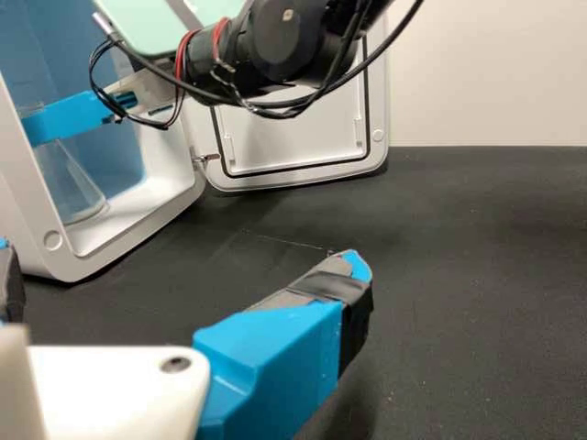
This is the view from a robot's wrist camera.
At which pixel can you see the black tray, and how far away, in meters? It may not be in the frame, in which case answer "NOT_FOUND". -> NOT_FOUND
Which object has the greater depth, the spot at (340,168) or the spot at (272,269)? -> the spot at (340,168)
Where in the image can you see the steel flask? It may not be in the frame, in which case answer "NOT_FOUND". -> NOT_FOUND
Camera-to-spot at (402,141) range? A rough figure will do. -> 0.72m
